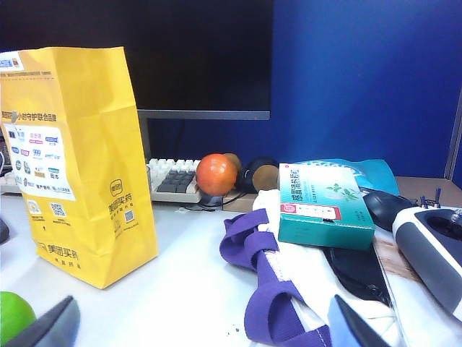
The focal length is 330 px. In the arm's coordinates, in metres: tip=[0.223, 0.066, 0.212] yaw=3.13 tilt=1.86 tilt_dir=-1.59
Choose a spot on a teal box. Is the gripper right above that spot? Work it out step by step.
Teal box: at (325, 206)
Spot straight below the gripper: below the image
Error right in the image ≈ 0.112 m
Error up in the image ≈ 0.301 m
Image right, in the arm's axes = (cos(yaw), sin(yaw)) = (cos(3.13), sin(3.13)) = (-1.000, 0.012)
Image up, in the arm's axes = (-sin(yaw), cos(yaw)) = (-0.012, -1.000)
Move = error right * image right + error up * image up = 0.112 * (-1.000, 0.012) + 0.301 * (-0.012, -1.000) = (-0.116, -0.300) m
New position = tip + move = (0.223, 0.066) + (-0.116, -0.300) = (0.107, -0.234) m
Distance to move = sqrt((-0.116)^2 + (-0.300)^2) = 0.322 m
Lined up (within 0.02 m)? 0.322 >= 0.02, so no
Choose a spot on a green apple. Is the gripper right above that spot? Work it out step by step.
Green apple: at (15, 315)
Spot straight below the gripper: below the image
Error right in the image ≈ -0.191 m
Error up in the image ≈ 0.160 m
Image right, in the arm's axes = (cos(yaw), sin(yaw)) = (cos(3.13), sin(3.13)) = (-1.000, 0.012)
Image up, in the arm's axes = (-sin(yaw), cos(yaw)) = (-0.012, -1.000)
Move = error right * image right + error up * image up = -0.191 * (-1.000, 0.012) + 0.160 * (-0.012, -1.000) = (0.189, -0.162) m
New position = tip + move = (0.223, 0.066) + (0.189, -0.162) = (0.412, -0.096) m
Distance to move = sqrt(0.189^2 + (-0.162)^2) = 0.249 m
Lined up (within 0.02 m)? 0.249 >= 0.02, so no
